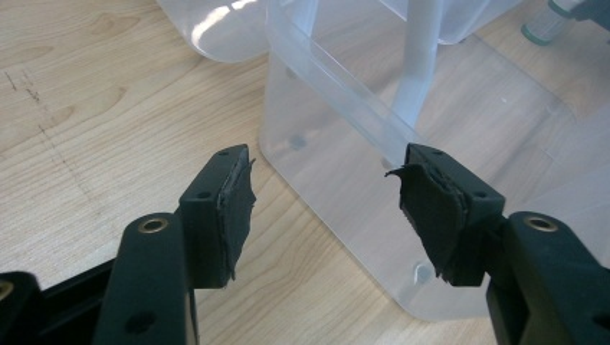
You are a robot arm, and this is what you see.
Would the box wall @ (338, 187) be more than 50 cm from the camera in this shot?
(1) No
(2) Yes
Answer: 1
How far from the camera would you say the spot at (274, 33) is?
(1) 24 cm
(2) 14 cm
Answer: 2
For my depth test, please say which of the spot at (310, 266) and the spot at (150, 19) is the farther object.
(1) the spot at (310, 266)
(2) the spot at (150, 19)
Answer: 2
